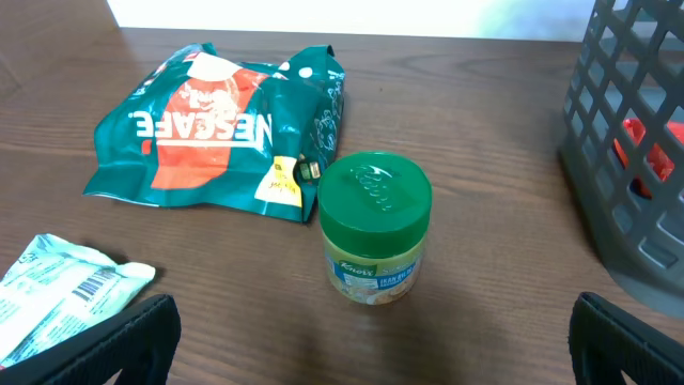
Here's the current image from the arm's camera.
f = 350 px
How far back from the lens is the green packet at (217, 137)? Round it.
About 29 centimeters.

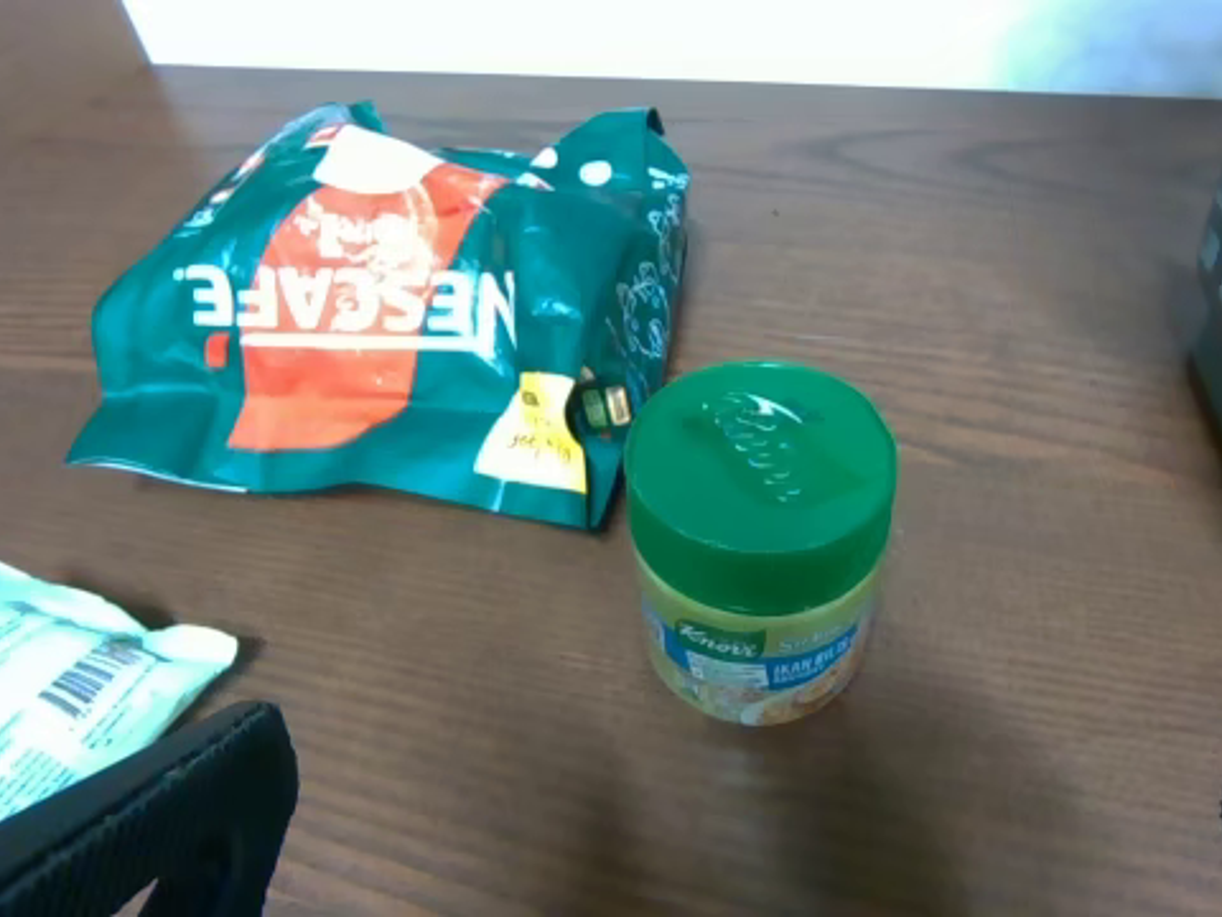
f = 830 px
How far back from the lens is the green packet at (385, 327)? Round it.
About 29 centimeters.

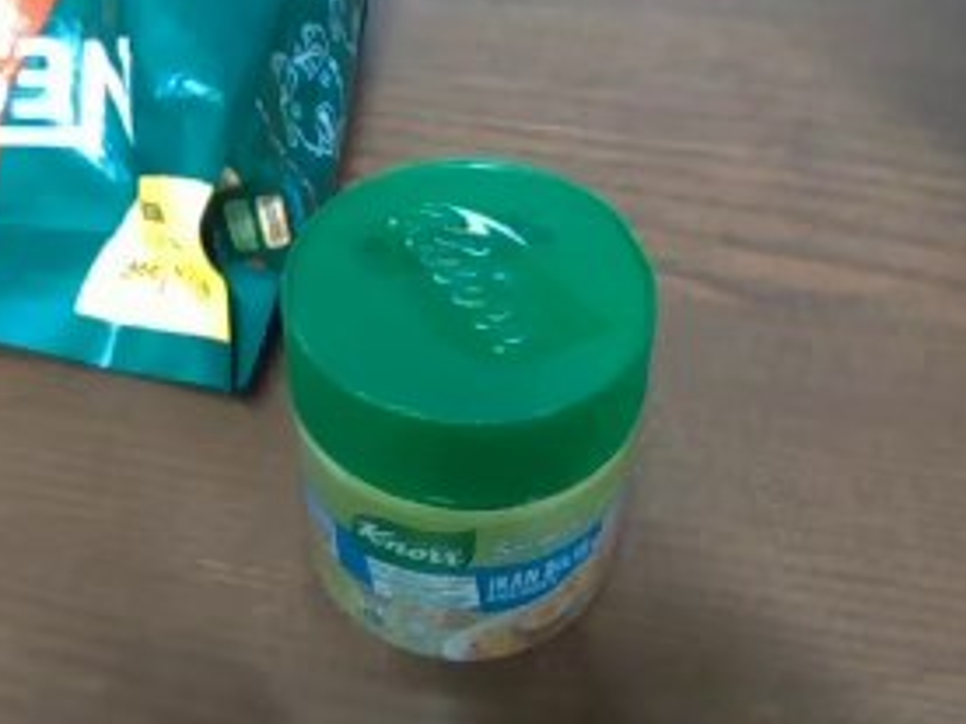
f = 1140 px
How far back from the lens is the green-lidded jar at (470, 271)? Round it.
About 20 centimeters.

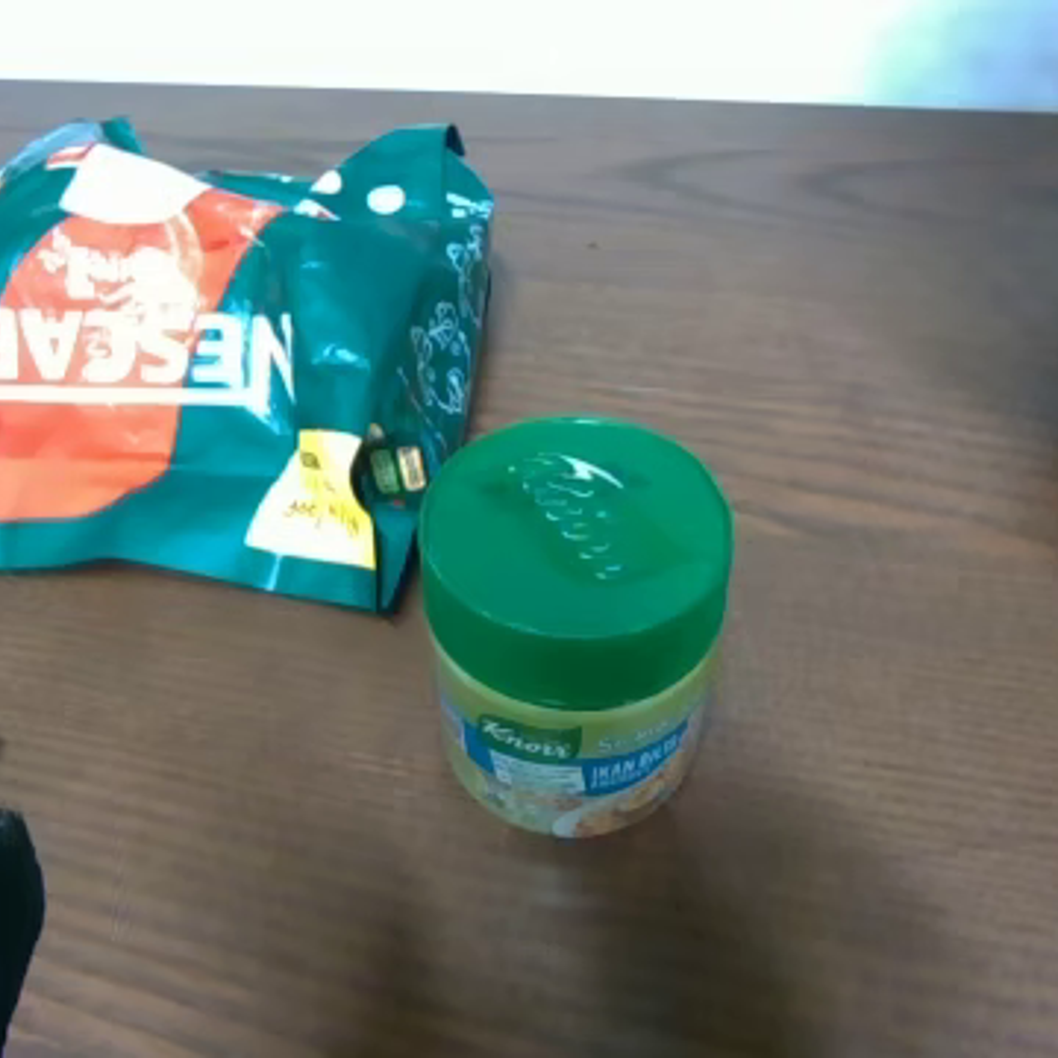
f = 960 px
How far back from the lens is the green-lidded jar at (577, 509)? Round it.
About 20 centimeters.

